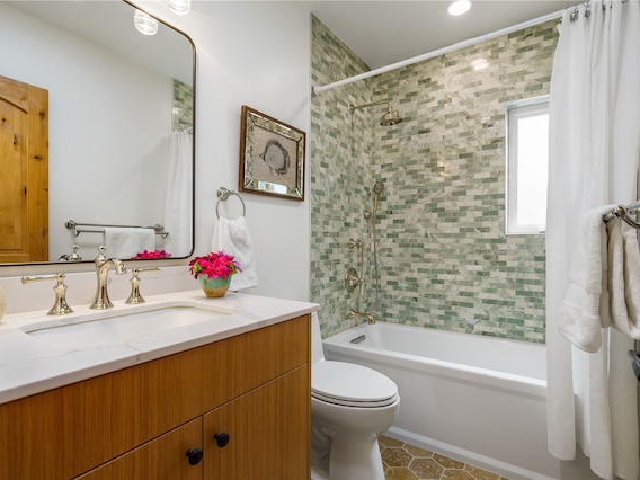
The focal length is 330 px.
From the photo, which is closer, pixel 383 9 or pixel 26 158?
pixel 26 158

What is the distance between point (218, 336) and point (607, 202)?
1.59 m

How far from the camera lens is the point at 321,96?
2.25 m

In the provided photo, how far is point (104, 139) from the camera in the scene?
115 centimetres

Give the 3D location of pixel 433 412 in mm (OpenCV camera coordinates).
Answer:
(639, 973, 1826)

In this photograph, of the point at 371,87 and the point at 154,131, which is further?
the point at 371,87

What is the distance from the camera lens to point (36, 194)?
1002 millimetres

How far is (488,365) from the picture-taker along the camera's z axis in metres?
2.28

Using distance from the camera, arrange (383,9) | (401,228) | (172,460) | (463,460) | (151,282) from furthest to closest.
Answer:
(401,228), (383,9), (463,460), (151,282), (172,460)

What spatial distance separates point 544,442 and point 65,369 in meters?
1.95

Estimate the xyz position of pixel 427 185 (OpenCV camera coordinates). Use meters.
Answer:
(0.86, -0.43, 2.58)

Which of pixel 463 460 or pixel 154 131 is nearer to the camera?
pixel 154 131

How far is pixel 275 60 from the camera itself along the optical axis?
189 centimetres

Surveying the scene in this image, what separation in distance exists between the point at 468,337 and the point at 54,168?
99.4 inches

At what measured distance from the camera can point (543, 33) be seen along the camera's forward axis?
7.06 ft

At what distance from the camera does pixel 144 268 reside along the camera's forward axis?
126 centimetres

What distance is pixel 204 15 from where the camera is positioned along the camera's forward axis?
1485 mm

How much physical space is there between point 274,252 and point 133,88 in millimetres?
1001

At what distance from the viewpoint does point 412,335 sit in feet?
8.50

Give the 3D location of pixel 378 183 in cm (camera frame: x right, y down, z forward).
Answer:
(51, -49, 282)

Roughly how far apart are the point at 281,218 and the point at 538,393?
5.21 feet

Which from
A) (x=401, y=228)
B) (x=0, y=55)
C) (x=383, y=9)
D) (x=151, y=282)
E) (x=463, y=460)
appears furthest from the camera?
(x=401, y=228)

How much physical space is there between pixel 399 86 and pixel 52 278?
8.67 ft
